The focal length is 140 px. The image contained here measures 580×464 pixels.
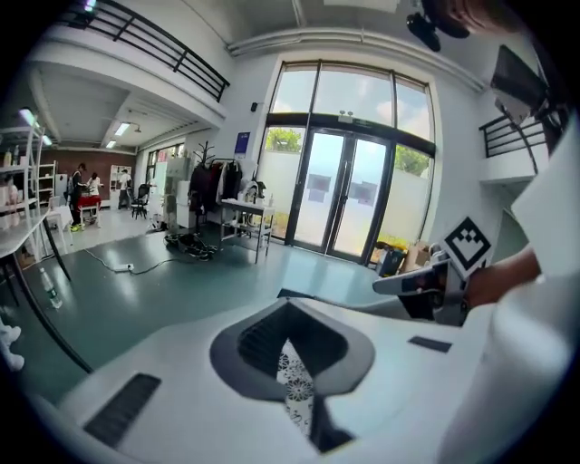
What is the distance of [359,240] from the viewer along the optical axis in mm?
2426

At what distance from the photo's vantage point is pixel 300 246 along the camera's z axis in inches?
108.93

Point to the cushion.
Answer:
(298, 385)

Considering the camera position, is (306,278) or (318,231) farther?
(318,231)

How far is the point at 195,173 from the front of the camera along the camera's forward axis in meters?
1.894

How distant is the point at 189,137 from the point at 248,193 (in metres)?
2.784

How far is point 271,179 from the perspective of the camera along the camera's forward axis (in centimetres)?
268.4

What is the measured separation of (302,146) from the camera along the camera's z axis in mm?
2406

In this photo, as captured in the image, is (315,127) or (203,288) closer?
(203,288)

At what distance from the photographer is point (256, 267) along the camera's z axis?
5.649 feet

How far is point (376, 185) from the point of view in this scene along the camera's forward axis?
2176mm

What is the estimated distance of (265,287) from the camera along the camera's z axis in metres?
1.374

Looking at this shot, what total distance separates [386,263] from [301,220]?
175.3 cm

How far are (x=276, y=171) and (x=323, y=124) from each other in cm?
130.8

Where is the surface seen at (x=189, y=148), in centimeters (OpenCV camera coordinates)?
(-253.7, -217.5, 274.8)

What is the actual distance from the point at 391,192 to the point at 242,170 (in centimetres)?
278.4

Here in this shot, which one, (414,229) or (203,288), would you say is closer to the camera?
(203,288)

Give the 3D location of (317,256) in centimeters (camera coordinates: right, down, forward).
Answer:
(55.1, 46.6, 250.6)
